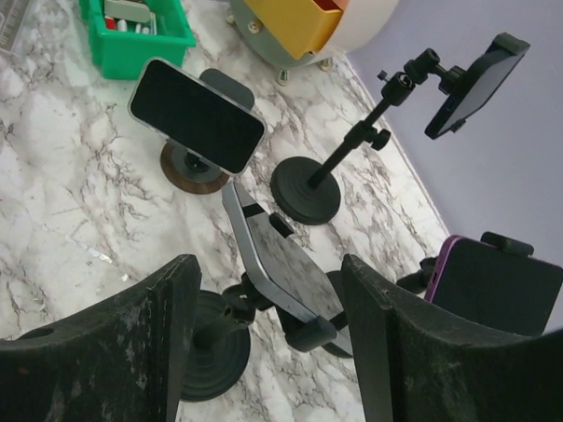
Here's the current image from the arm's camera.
more remote of the surface at (x=404, y=340) and the surface at (x=505, y=330) - The surface at (x=505, y=330)
more remote of the surface at (x=412, y=299) and the surface at (x=96, y=256) - The surface at (x=96, y=256)
more remote of the surface at (x=476, y=252) and the surface at (x=3, y=163) - The surface at (x=3, y=163)
distance from the surface at (x=96, y=256) to the surface at (x=404, y=340) - 38.4 cm
estimated depth of the surface at (x=411, y=181) - 67.7 cm
real distance the surface at (x=476, y=252) to the surface at (x=505, y=330) - 8.7 cm
dist the surface at (x=3, y=163) to the surface at (x=412, y=299) - 45.1 cm
